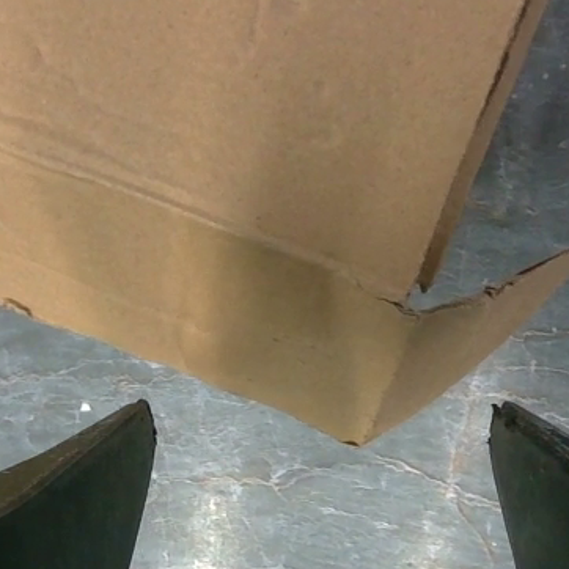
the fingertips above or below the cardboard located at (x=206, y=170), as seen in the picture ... below
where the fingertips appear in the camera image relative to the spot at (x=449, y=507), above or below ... above
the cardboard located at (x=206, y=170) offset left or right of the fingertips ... 20 mm left
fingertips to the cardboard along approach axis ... 16 mm
